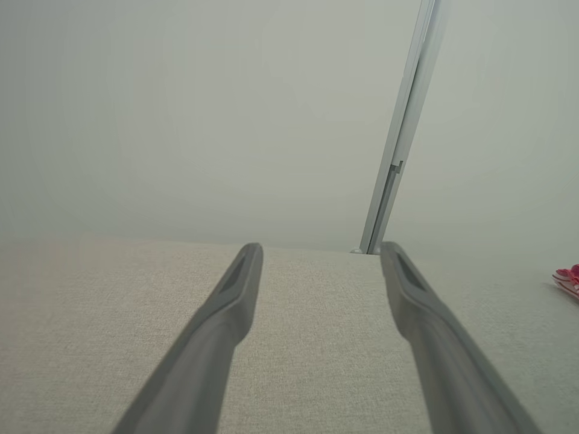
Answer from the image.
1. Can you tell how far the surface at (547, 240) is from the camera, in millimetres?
~846 millimetres.
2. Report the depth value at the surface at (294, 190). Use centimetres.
~74.2 centimetres.
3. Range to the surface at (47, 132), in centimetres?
~64.5 centimetres.
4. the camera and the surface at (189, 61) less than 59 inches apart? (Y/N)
Y.
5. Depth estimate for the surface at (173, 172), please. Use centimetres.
~69.9 centimetres.
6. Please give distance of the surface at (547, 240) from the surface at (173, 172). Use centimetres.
~112.4 centimetres.
